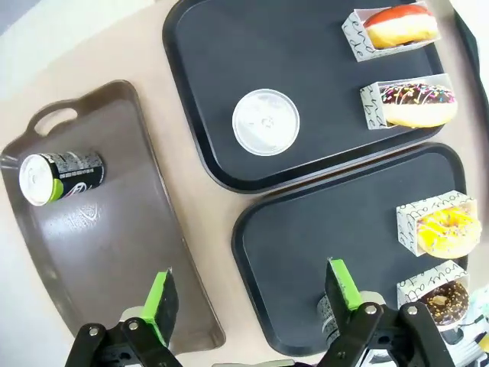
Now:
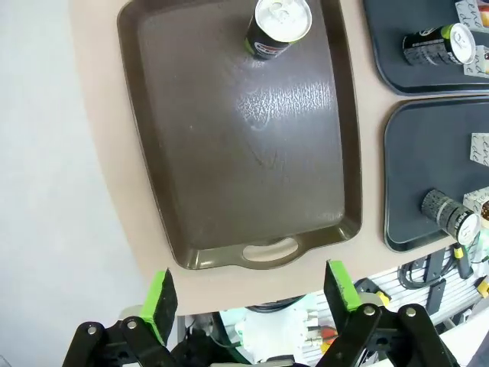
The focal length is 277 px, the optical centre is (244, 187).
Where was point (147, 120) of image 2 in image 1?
[37, 241]
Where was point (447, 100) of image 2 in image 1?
[338, 177]
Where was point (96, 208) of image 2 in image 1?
[31, 299]
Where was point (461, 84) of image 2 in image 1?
[363, 147]
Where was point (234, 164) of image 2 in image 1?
[99, 276]
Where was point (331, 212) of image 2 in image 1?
[199, 320]
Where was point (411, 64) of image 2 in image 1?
hidden
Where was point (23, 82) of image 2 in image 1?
out of view
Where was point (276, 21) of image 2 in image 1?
[33, 186]
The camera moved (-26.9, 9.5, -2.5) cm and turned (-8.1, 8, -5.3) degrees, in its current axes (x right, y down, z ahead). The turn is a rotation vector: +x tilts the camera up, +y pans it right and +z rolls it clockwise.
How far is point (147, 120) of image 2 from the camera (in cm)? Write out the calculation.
Same point in image 1: (37, 241)
Lens distortion: too large to triangulate
Estimated depth ≈ 34.3 cm
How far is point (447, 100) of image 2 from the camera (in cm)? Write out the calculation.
Same point in image 1: (338, 177)
Lens distortion: too large to triangulate
Estimated depth ≈ 35.9 cm
